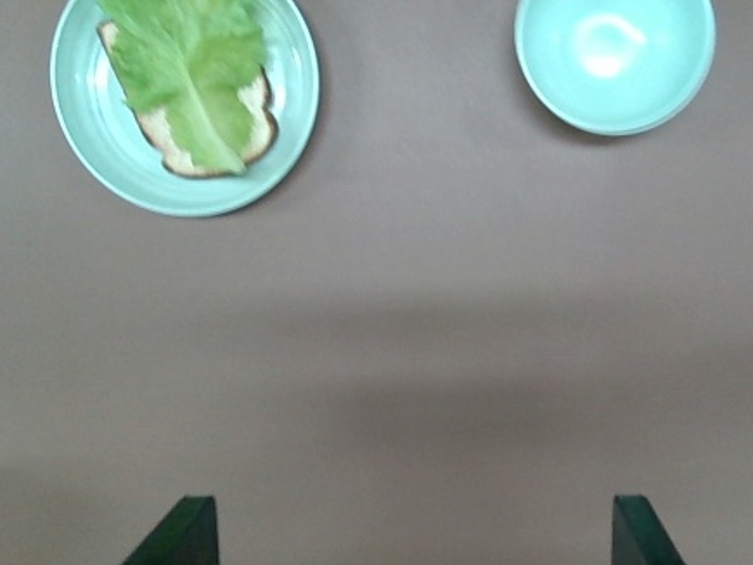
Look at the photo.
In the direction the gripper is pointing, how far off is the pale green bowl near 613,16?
35.5 centimeters.

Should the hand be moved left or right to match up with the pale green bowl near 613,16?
Right.

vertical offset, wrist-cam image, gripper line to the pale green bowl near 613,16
Up: 21.1 centimeters.

